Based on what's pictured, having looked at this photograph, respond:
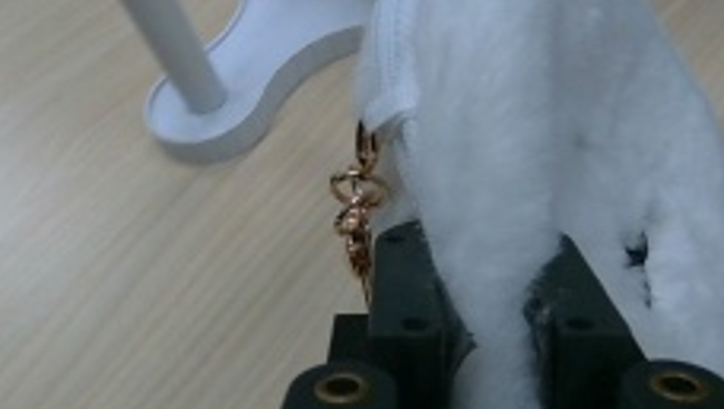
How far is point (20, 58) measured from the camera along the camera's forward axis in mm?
394

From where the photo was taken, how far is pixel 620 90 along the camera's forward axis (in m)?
0.16

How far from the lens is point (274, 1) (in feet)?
1.16

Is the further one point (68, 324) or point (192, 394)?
point (68, 324)

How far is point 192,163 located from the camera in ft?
1.05

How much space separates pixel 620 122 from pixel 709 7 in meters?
0.20

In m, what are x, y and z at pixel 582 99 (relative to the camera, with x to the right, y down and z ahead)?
(0.047, -0.022, 0.144)

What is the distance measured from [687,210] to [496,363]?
9.1cm

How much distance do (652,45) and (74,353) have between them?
234 millimetres

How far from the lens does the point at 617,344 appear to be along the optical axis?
7.9cm

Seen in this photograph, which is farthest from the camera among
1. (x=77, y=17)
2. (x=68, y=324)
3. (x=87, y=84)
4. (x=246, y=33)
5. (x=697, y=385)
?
(x=77, y=17)

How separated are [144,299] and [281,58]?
4.94 inches

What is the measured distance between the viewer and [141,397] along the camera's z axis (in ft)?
0.84

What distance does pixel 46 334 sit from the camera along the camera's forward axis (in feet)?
0.93

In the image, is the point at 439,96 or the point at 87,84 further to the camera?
the point at 87,84

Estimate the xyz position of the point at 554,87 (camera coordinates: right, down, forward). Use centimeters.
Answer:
(3.1, -1.9, 11.1)

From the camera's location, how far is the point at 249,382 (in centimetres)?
25.1

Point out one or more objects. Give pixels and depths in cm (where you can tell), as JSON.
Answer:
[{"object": "white fluffy pouch", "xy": [550, 115], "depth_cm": 10.8}, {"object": "small gold clasp", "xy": [357, 204]}]
